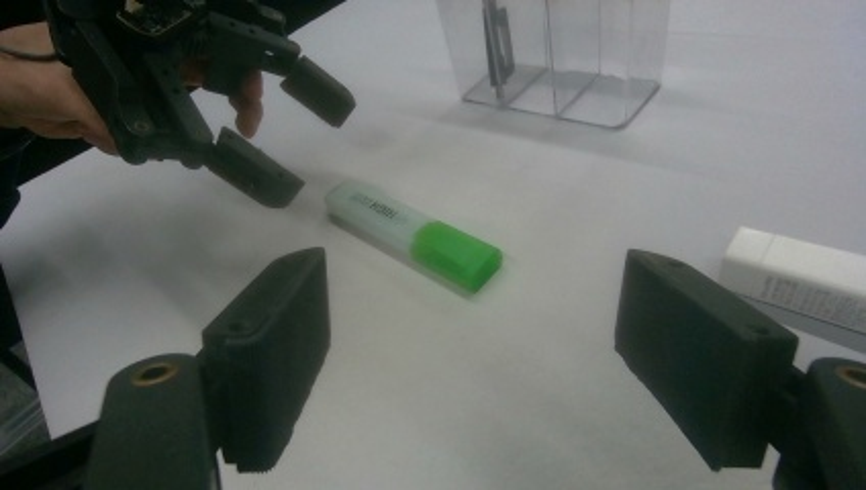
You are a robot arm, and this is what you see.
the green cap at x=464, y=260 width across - 0.9 inches
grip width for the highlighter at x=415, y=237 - 1.0 inches
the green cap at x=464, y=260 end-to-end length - 1.7 inches
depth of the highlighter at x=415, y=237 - 8.7 inches
